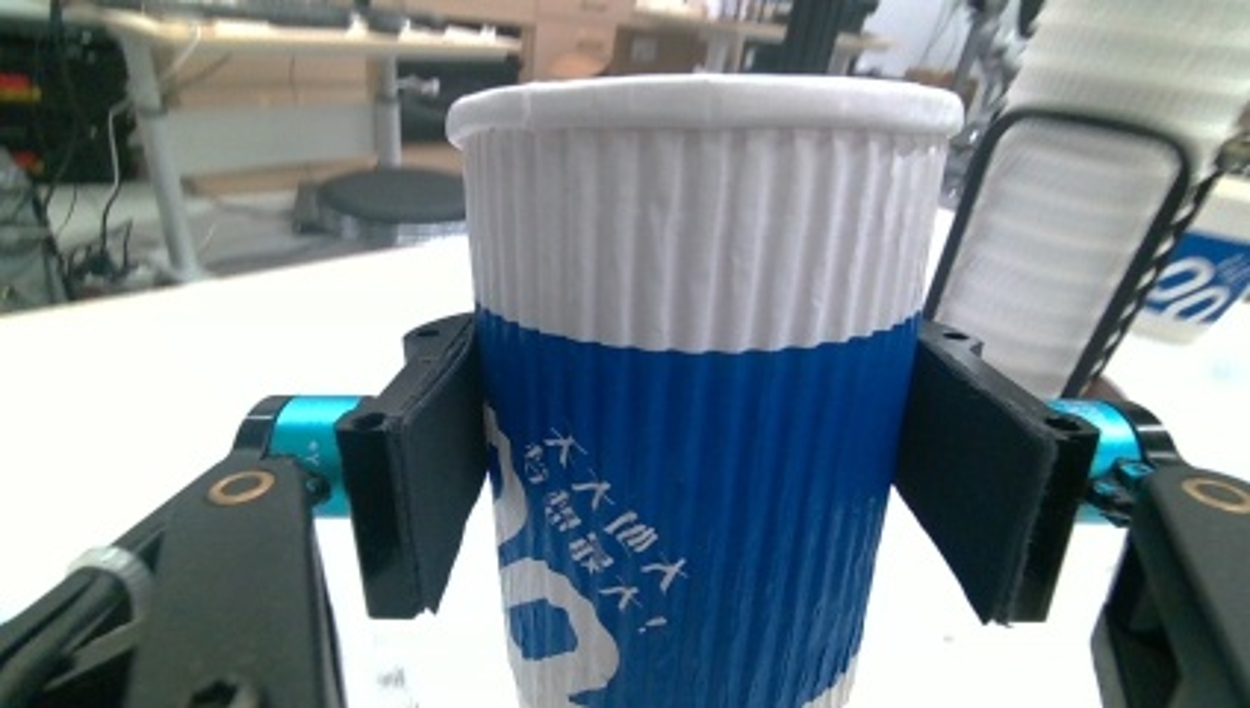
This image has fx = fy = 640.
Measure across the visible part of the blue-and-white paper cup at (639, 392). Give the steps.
Actual span ≈ 5.5 cm
Edge pixels: (487, 392), (906, 392)
Span in the image = 906 − 487 = 419 px
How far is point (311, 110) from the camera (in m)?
1.665
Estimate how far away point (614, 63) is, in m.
2.373
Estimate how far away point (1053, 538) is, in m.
0.070
